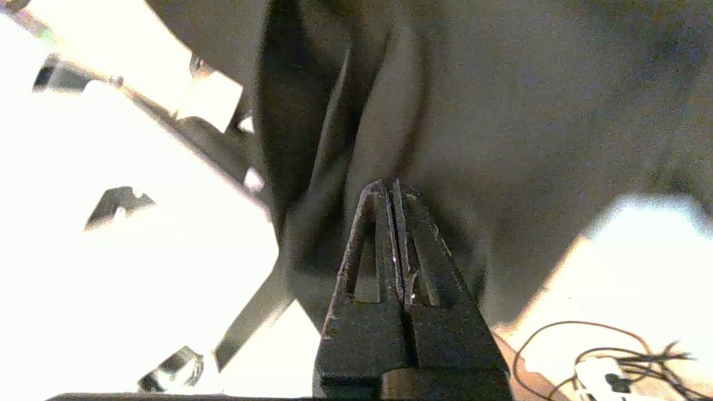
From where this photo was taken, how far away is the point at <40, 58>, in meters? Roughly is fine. approx. 0.27 m
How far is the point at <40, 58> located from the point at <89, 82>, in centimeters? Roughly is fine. approx. 4 cm
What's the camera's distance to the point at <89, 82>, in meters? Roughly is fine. approx. 0.28 m
